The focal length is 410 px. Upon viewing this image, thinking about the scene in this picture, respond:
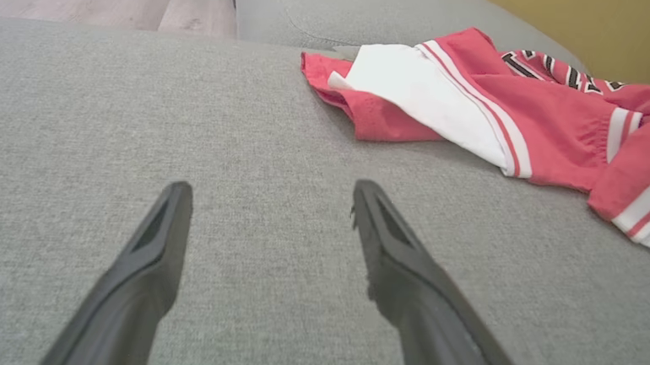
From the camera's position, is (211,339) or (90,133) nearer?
(211,339)

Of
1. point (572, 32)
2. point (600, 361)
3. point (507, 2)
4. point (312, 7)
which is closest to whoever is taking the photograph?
point (600, 361)

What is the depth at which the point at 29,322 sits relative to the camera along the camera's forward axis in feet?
0.433

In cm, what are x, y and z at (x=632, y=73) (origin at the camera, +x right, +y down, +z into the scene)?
(51.1, -18.3, 73.3)

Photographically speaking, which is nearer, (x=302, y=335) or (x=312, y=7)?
(x=302, y=335)

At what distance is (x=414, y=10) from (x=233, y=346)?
2.204 ft

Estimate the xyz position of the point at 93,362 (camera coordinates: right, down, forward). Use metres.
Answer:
(-0.034, 0.027, 0.059)

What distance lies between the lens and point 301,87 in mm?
310

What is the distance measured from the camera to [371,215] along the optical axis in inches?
3.76

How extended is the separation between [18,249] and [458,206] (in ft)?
0.690

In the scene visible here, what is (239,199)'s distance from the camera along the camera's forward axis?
19.9 cm

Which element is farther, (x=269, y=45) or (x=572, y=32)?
(x=572, y=32)

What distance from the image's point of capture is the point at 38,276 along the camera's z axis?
14.4 cm

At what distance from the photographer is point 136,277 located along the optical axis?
7.3cm

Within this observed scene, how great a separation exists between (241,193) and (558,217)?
6.98 inches

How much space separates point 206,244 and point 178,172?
0.048 metres

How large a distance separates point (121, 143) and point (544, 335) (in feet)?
0.717

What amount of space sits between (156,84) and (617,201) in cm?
28.9

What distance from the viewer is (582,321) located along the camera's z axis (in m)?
0.197

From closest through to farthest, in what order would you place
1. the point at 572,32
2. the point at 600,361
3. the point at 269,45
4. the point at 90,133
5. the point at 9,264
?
the point at 9,264, the point at 600,361, the point at 90,133, the point at 269,45, the point at 572,32

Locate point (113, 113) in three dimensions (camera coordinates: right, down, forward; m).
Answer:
(-0.125, -0.041, 0.230)

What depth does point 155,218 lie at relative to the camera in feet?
0.285

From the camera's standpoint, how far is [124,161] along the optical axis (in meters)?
0.201
